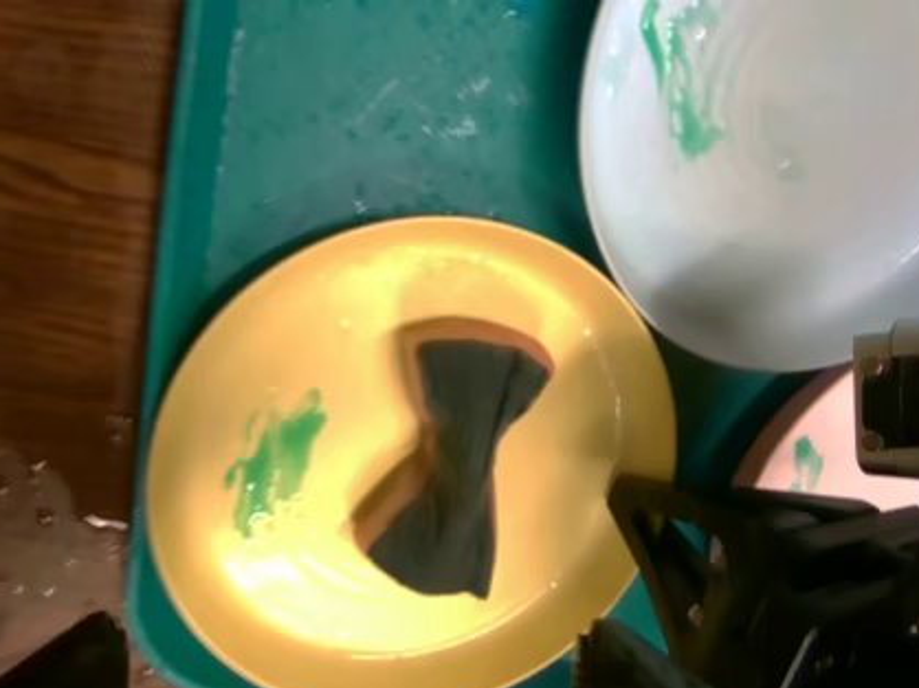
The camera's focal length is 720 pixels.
**I need the offset from my fingertips to the tray at (368, 111) along my own left/right, up/down and forward/back axes. Answer in inches.**
right 0.2 inches / up 2.2 inches / forward 6.7 inches

**How far does the TCP still need to travel forward to reach the level of the yellow-green plate at (286, 425)? Answer in inches.**
5.9 inches

**Would you need to slide right to line up with the yellow-green plate at (286, 425)? Return a boolean.**
false

